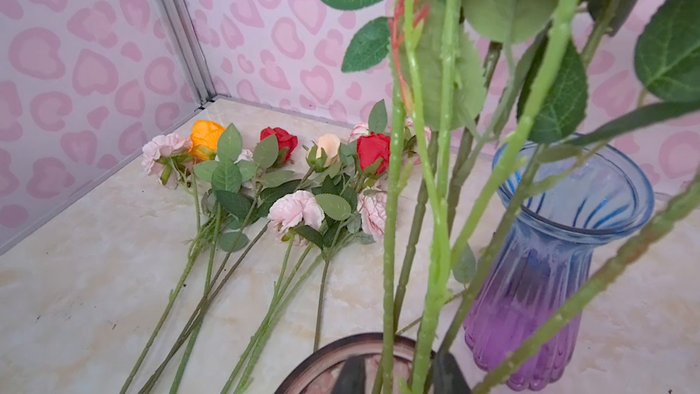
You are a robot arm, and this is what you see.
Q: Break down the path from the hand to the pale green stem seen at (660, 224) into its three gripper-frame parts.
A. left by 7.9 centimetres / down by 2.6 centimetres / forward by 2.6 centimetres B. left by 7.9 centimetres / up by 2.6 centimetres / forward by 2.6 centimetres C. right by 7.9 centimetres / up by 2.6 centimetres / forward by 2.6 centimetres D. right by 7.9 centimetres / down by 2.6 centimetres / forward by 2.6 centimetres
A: C
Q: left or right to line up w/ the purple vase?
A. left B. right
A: B
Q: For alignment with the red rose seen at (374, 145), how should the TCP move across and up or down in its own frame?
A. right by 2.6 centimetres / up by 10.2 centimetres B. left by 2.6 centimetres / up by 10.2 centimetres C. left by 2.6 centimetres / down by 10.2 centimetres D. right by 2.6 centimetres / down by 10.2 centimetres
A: C
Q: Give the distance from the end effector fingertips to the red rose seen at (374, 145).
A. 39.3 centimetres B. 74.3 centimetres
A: A
